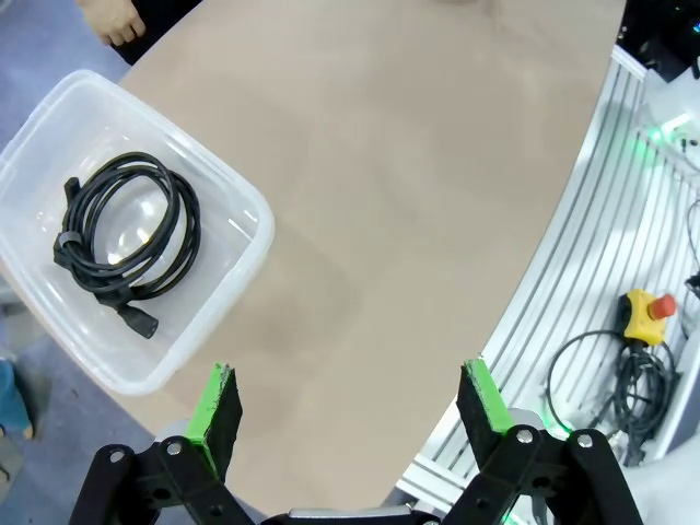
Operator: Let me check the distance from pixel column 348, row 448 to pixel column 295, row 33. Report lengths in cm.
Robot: 52.6
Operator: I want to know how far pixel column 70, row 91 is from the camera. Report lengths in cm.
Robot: 33.9
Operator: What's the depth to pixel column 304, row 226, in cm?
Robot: 42.6
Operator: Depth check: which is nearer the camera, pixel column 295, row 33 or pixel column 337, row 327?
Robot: pixel column 337, row 327
